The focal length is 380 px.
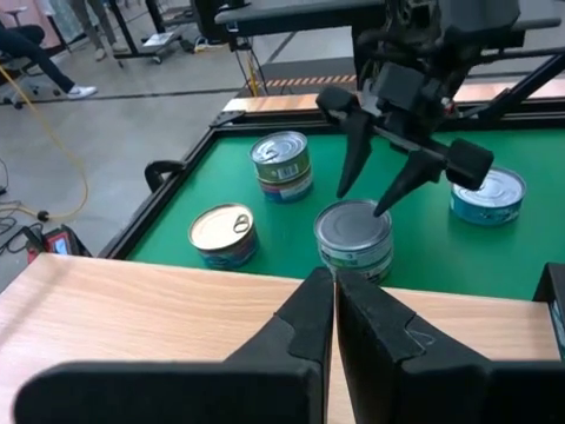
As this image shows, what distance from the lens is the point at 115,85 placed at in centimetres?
394.4

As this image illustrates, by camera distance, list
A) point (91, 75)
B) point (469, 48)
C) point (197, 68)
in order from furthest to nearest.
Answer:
point (91, 75) → point (197, 68) → point (469, 48)

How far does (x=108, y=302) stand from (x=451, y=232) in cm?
37.8

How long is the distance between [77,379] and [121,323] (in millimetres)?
260

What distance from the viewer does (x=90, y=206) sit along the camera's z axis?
7.559 feet

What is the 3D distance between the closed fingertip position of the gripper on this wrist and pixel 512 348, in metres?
0.159

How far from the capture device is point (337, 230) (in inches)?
16.32

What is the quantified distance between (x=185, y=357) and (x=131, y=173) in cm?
246.6

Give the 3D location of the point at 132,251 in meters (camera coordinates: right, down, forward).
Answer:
(-0.217, 0.057, 0.562)

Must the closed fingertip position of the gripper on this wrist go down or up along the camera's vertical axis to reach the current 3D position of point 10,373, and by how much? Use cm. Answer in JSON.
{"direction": "down", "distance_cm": 8.7}

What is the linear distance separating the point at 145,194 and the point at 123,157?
0.596 meters

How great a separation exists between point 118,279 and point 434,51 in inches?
12.71

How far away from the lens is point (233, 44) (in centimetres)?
107.8

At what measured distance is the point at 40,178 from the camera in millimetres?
2719

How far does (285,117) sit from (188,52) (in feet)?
13.260

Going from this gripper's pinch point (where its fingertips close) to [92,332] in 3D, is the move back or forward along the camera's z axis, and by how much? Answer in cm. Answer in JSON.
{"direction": "forward", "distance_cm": 16.0}

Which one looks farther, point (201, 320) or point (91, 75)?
point (91, 75)

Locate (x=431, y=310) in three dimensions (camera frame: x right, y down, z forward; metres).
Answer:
(0.093, 0.061, 0.232)

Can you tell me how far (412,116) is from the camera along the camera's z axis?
0.340 meters

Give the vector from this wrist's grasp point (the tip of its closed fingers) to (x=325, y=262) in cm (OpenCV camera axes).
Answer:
(3.3, 3.6, 31.5)

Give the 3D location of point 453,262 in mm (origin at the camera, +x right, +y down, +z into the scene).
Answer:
(195, 57, 424)

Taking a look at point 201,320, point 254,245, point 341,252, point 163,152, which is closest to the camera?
point 201,320

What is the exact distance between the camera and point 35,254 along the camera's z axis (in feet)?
4.389

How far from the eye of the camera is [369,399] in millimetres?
72

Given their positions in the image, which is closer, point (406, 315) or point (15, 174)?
point (406, 315)

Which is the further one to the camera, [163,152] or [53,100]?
[53,100]

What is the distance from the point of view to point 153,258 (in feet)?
1.771
